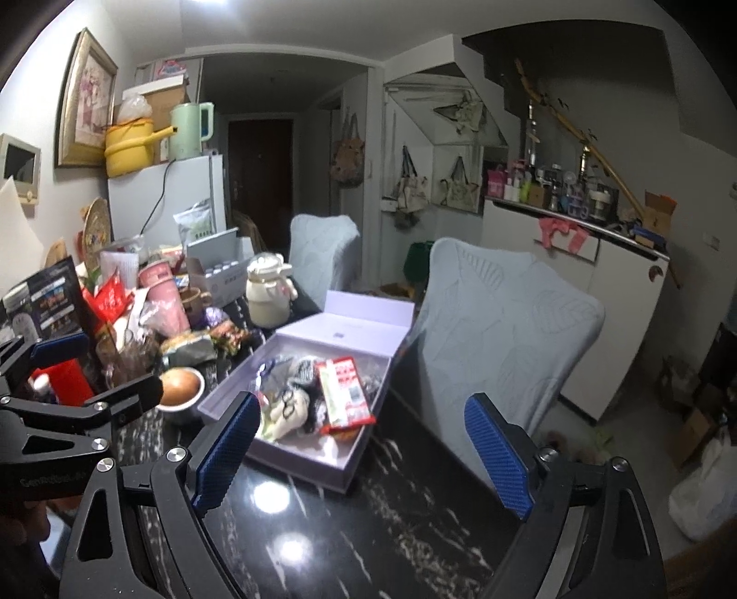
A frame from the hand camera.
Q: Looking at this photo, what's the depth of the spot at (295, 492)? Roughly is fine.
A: 11 in
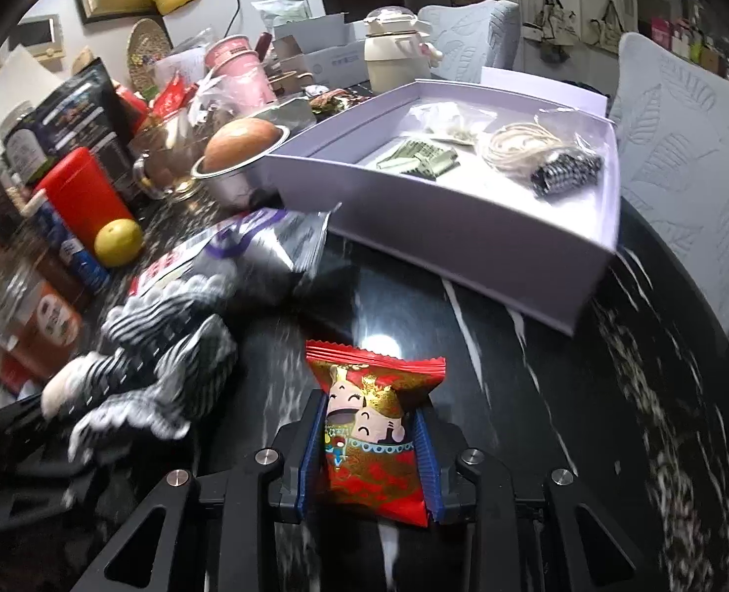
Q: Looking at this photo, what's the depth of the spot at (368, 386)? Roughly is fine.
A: 4 in
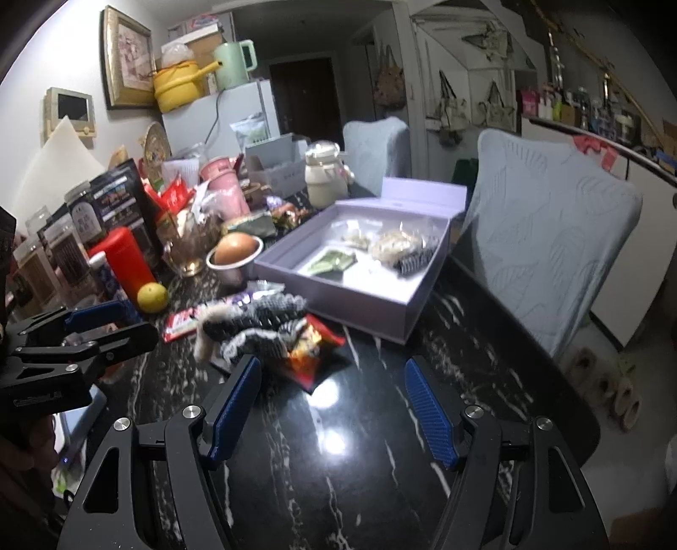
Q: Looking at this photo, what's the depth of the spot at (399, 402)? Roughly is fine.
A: 9 in
